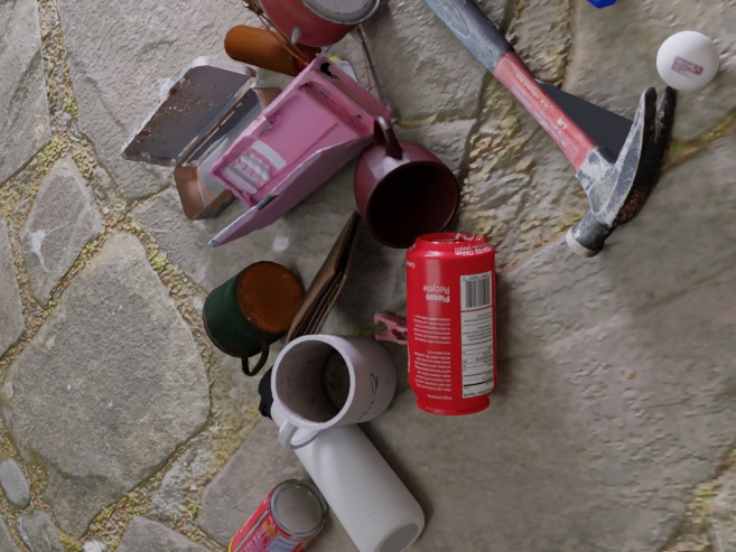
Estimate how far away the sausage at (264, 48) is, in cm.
105.9
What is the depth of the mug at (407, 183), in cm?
89.8
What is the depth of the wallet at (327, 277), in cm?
99.1
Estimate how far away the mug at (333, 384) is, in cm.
95.4
